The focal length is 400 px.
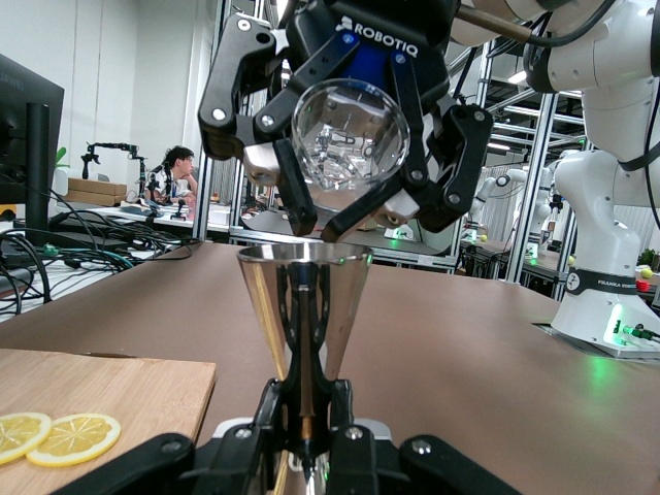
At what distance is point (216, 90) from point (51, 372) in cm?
34.6

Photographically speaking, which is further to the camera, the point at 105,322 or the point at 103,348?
the point at 105,322

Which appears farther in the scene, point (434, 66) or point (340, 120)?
point (434, 66)

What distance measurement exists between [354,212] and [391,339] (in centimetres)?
51.1

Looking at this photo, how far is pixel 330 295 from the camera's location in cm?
12.3

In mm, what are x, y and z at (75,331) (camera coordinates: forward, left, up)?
(518, 337, -104)

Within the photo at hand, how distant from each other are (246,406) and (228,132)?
0.304m

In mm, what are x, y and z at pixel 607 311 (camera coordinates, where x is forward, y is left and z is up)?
(772, -535, -117)

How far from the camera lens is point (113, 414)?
1.084ft

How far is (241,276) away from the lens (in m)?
0.978

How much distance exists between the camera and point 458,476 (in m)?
0.097

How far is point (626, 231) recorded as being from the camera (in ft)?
2.551

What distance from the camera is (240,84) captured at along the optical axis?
207 mm

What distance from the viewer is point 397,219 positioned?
209 millimetres

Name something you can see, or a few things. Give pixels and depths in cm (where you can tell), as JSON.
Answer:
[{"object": "metal jigger", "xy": [303, 309], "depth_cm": 12.3}, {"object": "seated person", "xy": [177, 170]}, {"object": "monitor", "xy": [27, 145], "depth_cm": 86.0}, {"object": "glass", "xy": [349, 135]}]

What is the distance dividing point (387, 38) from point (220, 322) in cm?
52.2

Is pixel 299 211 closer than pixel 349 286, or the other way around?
pixel 349 286

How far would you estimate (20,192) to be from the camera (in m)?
0.937
